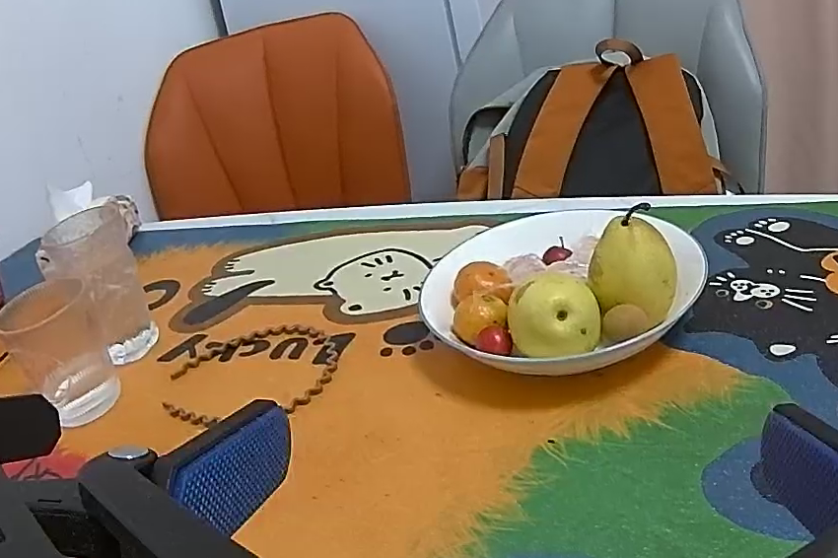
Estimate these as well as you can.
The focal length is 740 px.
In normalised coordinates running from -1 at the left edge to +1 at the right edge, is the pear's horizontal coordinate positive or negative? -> Positive.
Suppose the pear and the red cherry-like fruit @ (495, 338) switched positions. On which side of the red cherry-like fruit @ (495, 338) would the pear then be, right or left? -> Left.
